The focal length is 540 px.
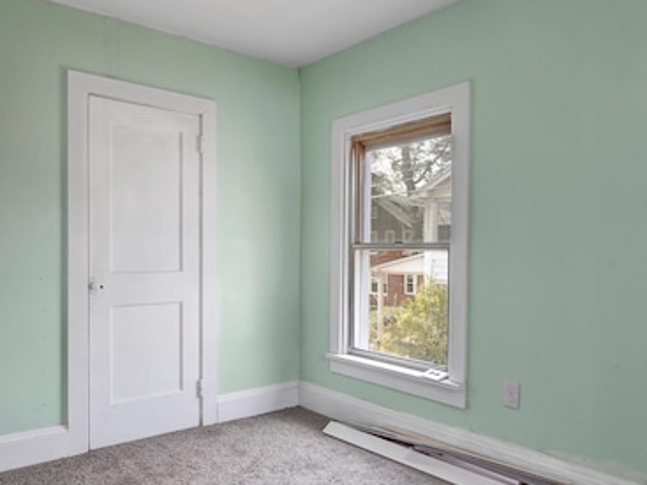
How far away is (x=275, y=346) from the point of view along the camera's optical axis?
3.91 metres

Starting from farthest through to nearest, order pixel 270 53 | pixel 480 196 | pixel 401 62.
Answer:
pixel 270 53 → pixel 401 62 → pixel 480 196

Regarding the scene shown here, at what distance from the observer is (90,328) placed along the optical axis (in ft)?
10.6

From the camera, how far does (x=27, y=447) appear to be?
9.92 feet

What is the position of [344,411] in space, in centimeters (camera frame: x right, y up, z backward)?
(16, -111, -351)

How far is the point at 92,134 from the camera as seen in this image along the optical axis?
10.7ft

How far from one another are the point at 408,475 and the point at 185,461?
1201 millimetres

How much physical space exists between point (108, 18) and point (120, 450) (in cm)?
245

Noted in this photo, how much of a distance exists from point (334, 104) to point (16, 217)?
194 centimetres

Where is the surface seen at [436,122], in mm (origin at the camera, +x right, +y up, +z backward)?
(658, 686, -3025)

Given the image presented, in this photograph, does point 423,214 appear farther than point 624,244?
Yes

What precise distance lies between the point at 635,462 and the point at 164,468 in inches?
89.6

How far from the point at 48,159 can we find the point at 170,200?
0.65m

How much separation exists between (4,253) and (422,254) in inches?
86.2

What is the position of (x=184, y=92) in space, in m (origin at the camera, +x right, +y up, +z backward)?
(-0.84, 0.93, -3.57)

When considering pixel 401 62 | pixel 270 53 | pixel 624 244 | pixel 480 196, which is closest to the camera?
pixel 624 244

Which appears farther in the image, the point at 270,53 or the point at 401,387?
the point at 270,53

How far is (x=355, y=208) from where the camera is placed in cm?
362

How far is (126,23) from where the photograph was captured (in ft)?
11.1

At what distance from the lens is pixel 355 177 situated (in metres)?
3.63

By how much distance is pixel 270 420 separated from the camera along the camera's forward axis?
3622 millimetres

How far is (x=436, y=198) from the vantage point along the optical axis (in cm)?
303

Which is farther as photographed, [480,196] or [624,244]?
[480,196]
